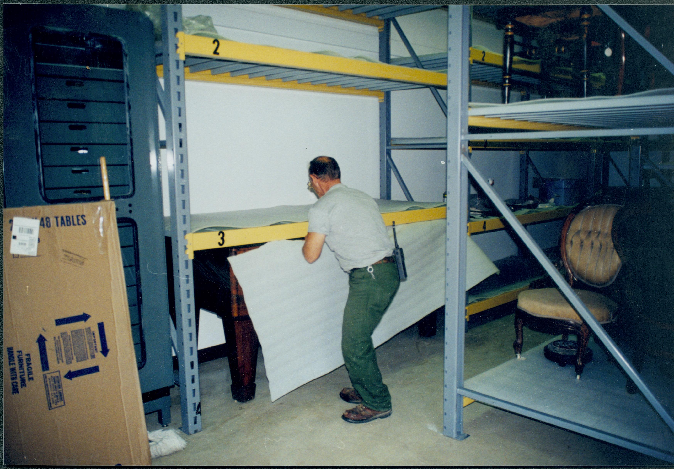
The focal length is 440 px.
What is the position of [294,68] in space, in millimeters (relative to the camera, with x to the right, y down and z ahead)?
(-258, -1004, 2666)

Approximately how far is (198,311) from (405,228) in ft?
5.85

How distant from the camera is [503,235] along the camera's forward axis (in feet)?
21.0

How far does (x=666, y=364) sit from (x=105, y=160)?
12.5 ft

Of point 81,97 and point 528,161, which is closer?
point 81,97

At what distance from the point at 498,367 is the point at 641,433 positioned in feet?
2.98

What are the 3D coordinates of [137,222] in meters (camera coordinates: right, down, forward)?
(-1.13, -0.07, 2.49)

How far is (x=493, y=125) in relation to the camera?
2.84 m

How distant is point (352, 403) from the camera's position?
311cm

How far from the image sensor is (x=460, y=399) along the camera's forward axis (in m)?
2.63

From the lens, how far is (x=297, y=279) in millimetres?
2980

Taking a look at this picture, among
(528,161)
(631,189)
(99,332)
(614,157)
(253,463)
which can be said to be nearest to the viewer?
(99,332)

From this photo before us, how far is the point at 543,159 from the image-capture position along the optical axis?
7082 millimetres

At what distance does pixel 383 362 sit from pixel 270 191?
72.0 inches

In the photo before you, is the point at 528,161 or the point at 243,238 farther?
the point at 528,161

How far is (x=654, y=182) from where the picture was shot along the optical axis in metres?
7.43

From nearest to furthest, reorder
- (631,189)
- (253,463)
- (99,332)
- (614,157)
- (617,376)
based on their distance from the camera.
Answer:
1. (99,332)
2. (253,463)
3. (617,376)
4. (631,189)
5. (614,157)

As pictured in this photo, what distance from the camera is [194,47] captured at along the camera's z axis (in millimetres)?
2355

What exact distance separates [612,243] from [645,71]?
4.51ft

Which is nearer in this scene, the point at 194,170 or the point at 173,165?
the point at 173,165

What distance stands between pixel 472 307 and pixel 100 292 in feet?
9.99

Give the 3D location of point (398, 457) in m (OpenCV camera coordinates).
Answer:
(0.35, 1.24, 2.45)

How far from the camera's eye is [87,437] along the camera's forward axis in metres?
2.03
